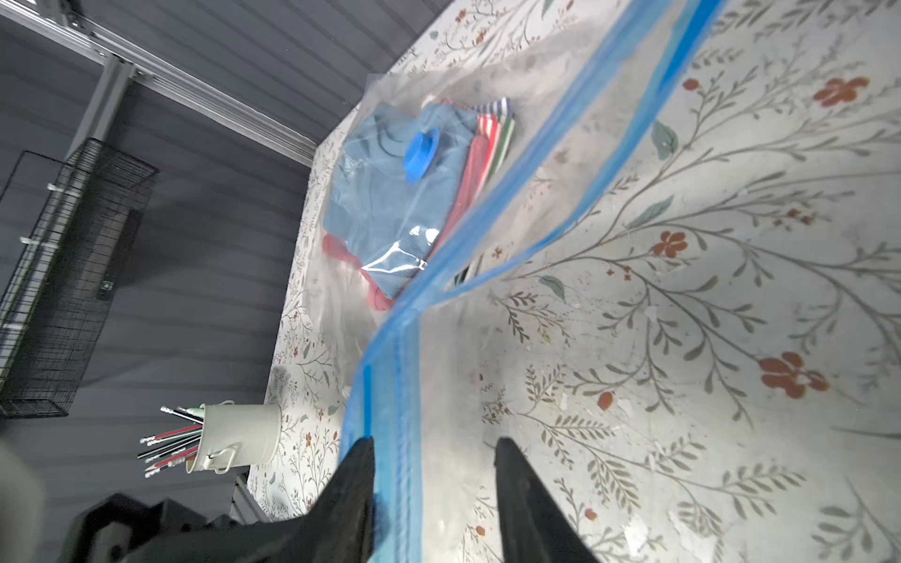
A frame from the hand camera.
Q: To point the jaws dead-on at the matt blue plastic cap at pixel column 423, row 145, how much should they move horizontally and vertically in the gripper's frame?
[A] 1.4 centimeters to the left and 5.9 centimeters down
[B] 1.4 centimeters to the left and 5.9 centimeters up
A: B
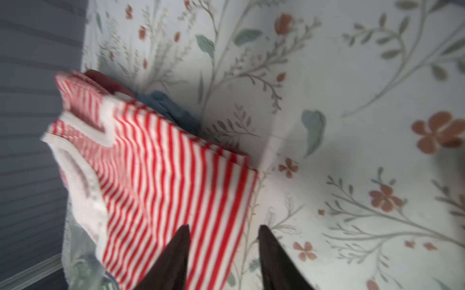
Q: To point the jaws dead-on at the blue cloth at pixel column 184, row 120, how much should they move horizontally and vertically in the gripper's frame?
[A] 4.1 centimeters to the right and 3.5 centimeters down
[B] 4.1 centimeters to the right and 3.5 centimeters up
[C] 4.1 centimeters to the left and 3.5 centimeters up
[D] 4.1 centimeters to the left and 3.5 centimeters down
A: C
